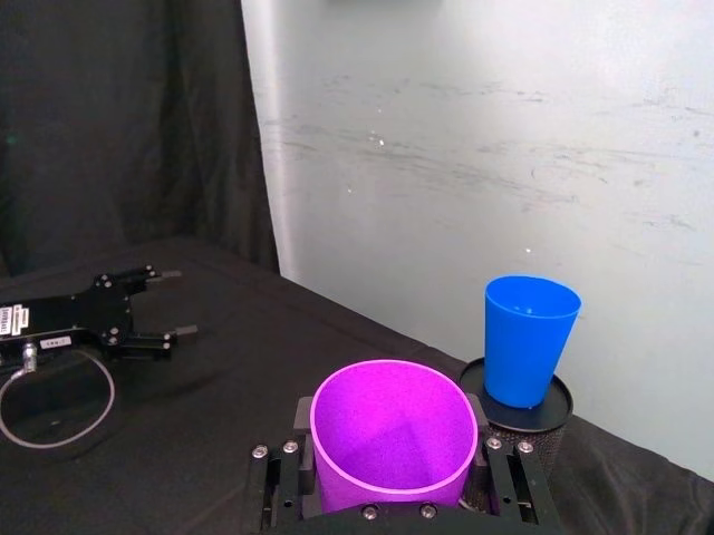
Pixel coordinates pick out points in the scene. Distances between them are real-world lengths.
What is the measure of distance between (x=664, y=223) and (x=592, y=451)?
1.185 feet

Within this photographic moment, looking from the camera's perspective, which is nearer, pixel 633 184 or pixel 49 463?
pixel 49 463

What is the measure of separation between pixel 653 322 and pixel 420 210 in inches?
16.65

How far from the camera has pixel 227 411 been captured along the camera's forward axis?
44.0cm

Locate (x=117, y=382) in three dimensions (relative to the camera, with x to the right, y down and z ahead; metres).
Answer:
(-0.260, 0.125, 0.476)

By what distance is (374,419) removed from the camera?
0.545ft

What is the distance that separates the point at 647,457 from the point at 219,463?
38.3 cm

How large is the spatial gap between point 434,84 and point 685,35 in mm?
347

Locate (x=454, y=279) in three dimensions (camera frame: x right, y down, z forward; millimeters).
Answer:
(190, 21, 850)

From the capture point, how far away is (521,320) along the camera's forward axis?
0.911 feet

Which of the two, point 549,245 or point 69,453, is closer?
point 69,453

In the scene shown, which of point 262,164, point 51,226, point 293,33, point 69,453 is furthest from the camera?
point 262,164

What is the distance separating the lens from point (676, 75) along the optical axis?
530mm

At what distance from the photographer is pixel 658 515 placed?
1.117ft

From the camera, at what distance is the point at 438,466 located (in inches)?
6.33

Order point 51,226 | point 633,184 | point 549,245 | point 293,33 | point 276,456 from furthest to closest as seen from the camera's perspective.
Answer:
point 293,33, point 51,226, point 549,245, point 633,184, point 276,456

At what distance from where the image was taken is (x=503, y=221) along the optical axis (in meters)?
0.74

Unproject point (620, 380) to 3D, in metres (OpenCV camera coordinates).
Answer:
(0.422, 0.180, 0.696)

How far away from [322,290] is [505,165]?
58.4 centimetres

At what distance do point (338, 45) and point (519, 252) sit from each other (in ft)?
1.73

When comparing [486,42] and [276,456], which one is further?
[486,42]

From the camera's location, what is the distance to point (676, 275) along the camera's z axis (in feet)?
1.96

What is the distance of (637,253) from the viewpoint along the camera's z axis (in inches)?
24.40
